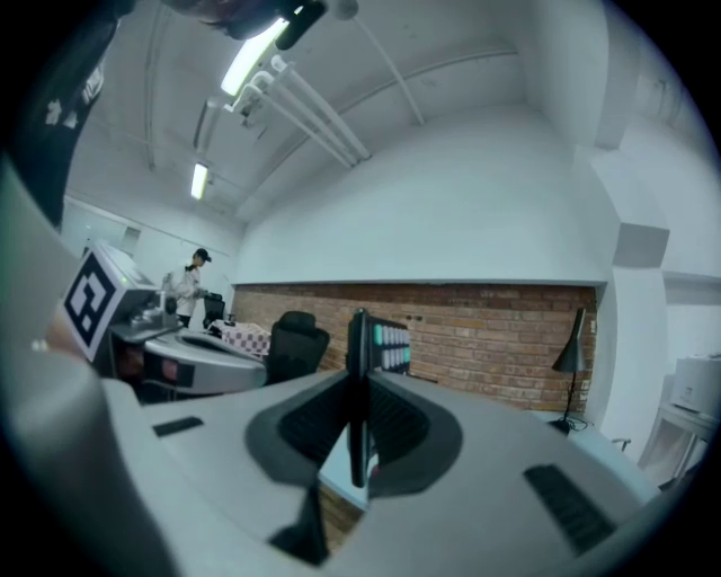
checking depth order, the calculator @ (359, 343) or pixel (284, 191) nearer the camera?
The calculator @ (359, 343), it seems.
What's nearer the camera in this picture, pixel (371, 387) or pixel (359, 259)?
Pixel (371, 387) is nearer.
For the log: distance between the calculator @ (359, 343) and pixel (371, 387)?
approx 2.8 cm
